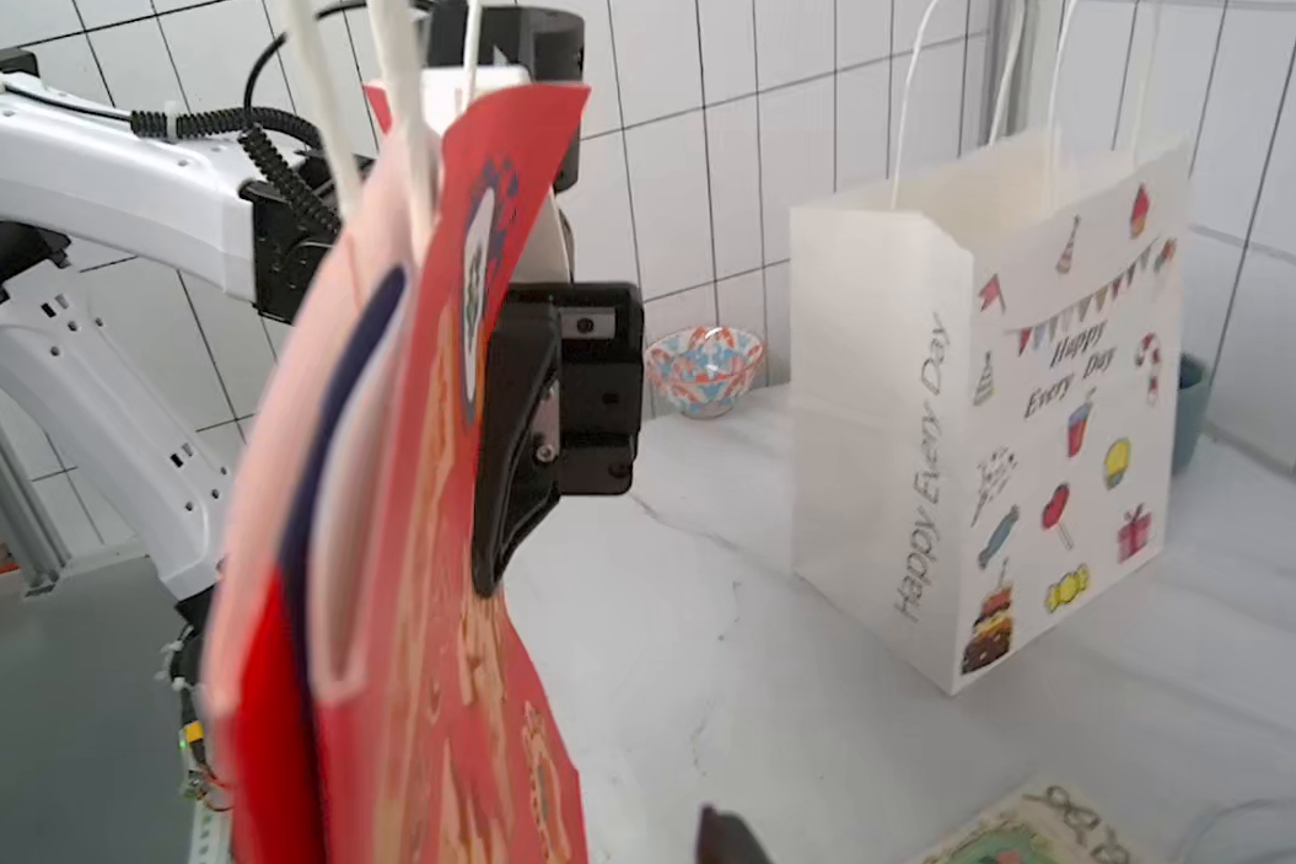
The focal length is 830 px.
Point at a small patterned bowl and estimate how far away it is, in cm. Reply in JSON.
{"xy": [703, 361], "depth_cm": 82.8}
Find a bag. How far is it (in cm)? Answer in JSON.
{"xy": [980, 280], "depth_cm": 39.8}
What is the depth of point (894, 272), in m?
0.447
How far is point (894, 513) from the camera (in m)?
0.504
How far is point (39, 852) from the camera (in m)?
0.530
